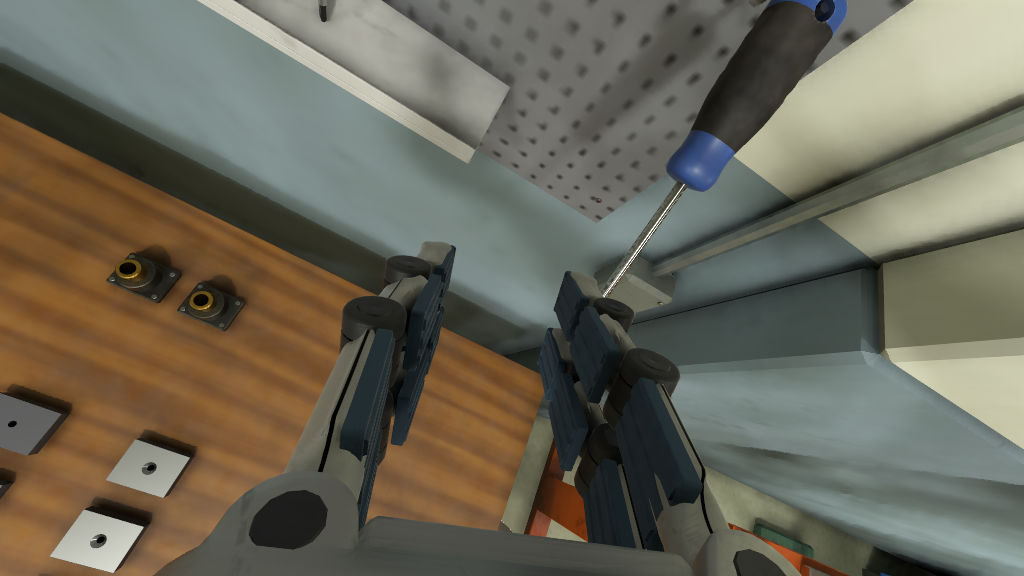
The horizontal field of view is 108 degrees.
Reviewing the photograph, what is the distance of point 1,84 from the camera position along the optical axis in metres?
0.91

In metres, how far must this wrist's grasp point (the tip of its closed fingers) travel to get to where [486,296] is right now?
0.82

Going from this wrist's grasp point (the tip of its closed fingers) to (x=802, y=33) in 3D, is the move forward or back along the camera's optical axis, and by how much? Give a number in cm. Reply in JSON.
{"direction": "forward", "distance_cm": 2.4}

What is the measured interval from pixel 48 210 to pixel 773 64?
0.99 meters

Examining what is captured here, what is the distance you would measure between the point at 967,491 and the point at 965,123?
1209 millimetres

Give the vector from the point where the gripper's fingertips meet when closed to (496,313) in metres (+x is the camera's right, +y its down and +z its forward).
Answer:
(-0.039, 0.055, 0.913)

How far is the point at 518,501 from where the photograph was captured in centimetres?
162.3

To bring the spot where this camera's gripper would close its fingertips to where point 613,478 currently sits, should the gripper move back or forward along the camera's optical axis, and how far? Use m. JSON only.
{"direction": "back", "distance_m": 0.048}

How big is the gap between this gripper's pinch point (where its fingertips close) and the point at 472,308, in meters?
0.96

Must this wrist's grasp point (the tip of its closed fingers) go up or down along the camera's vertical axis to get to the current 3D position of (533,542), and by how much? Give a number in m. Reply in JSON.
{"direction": "down", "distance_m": 0.018}

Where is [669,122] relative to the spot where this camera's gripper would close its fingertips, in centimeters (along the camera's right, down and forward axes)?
(14.6, -16.5, 19.2)

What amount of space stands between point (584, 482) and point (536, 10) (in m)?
0.33

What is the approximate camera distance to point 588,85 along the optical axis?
0.34 metres

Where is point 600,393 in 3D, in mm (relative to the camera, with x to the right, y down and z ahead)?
(26, 31, 110)

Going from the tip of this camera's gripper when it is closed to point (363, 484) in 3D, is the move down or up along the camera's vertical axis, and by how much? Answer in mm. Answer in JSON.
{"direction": "down", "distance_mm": 18}

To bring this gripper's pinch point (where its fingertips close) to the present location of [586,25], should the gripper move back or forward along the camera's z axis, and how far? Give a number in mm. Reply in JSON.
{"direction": "forward", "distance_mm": 146}

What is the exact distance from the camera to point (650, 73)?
12.13 inches

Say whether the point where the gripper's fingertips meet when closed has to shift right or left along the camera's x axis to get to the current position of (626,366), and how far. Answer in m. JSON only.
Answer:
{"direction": "right", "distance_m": 0.035}

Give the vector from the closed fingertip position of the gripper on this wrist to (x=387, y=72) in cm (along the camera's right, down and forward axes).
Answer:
(-10.1, -20.0, 17.3)

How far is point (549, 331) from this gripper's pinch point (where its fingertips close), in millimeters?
29
